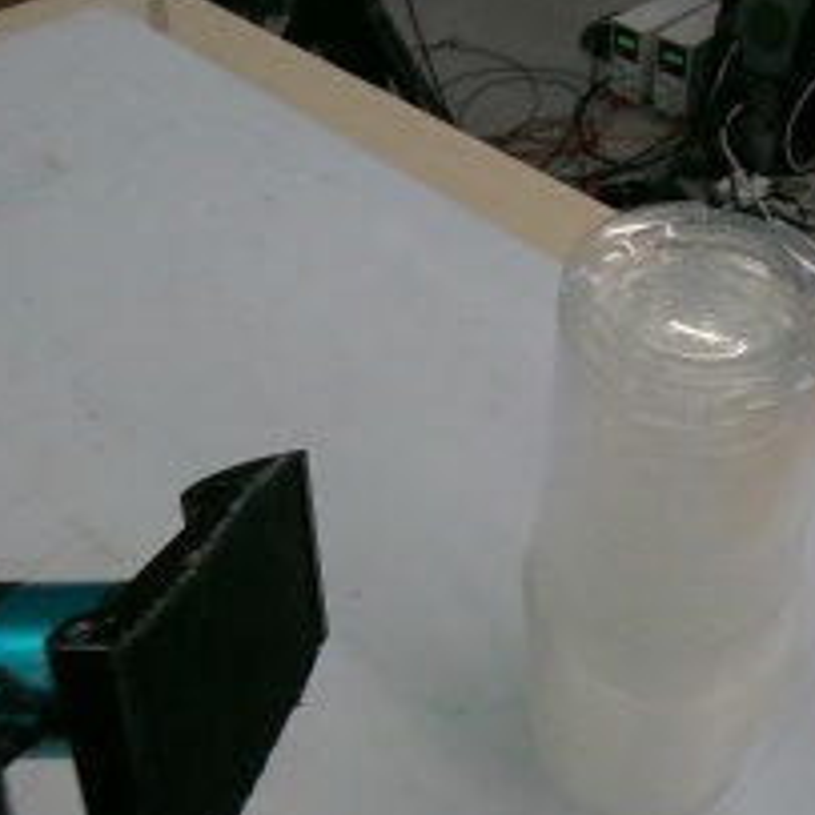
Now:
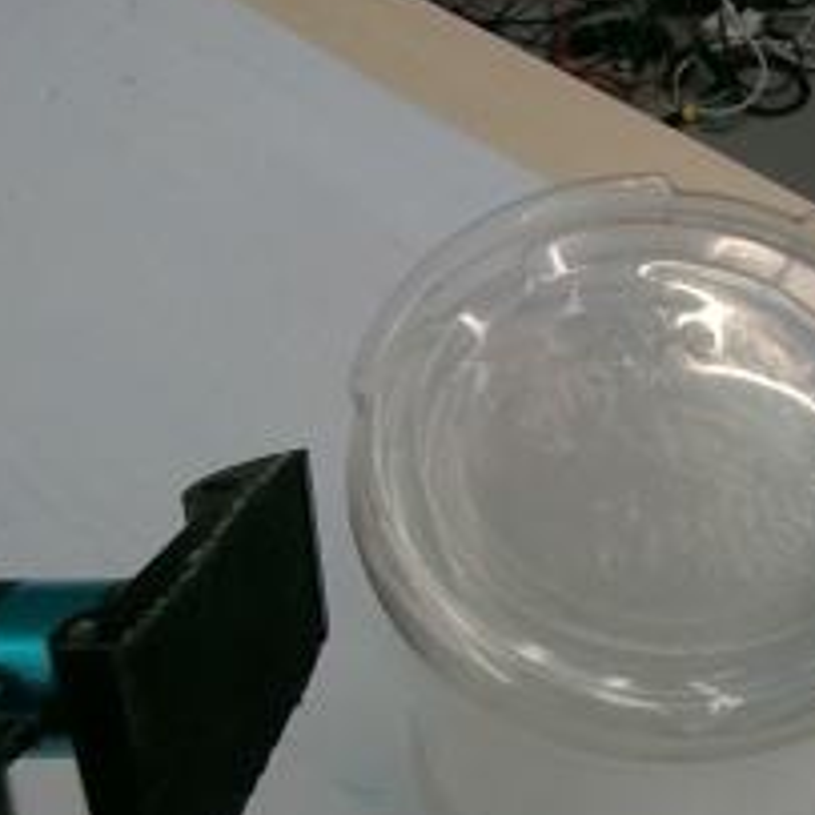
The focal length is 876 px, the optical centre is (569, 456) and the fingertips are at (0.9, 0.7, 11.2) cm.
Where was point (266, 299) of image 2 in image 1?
[379, 359]
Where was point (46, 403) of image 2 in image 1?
[204, 425]
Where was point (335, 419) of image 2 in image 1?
[434, 447]
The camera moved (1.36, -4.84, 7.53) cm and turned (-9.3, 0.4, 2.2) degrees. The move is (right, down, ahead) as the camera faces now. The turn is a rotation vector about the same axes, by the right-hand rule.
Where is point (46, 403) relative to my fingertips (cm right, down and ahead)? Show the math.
Same point in image 1: (204, 425)
Lens distortion: small
Corrected for the turn = (204, 425) rotated by (9.3, -0.4, -2.2) degrees = (186, 295)
Parallax in x = 186 - 46 = 140 px
Pixels from centre = 186 - 569 = -383 px
Depth = (focal length * move right - pixels from centre * move ahead) / parallax = (876 * 1.36 - (-383) * 7.53) / 140 = (1191.36 - (-2883.99)) / 140 = 4075.35 / 140 = 29.1 cm
Right of the camera = (x - centre x) * depth / focal length = (46 - 569) * 29.1 / 876 = -17.4 cm
Down from the camera = (y - centre y) * depth / focal length = (403 - 456) * 29.1 / 876 = -1.8 cm
From the fingertips = (right, down, depth) - fingertips = (-17.4, -1.8, 29.1) - (0.9, 0.7, 11.2) = (-18.3, -2.5, 17.9) cm
Between the fingers? no
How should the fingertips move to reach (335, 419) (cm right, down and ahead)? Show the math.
Same point in image 1: (434, 447)
Lens distortion: small
Corrected for the turn = (434, 447) rotated by (9.3, -0.4, -2.2) degrees = (423, 309)
Parallax in y = 309 - 419 = -110 px
Pixels from centre = 309 - 456 = -147 px
Depth = (focal length * move down - pixels from centre * move ahead) / parallax = (876 * (-4.84) - (-147) * 7.53) / (-110) = (-4239.84 - (-1106.91)) / (-110) = -3132.93 / (-110) = 28.5 cm
Right of the camera = (x - centre x) * depth / focal length = (335 - 569) * 28.5 / 876 = -7.6 cm
Down from the camera = (y - centre y) * depth / focal length = (419 - 456) * 28.5 / 876 = -1.2 cm
From the fingertips = (right, down, depth) - fingertips = (-7.6, -1.2, 28.5) - (0.9, 0.7, 11.2) = (-8.5, -1.9, 17.3) cm
Between the fingers? no
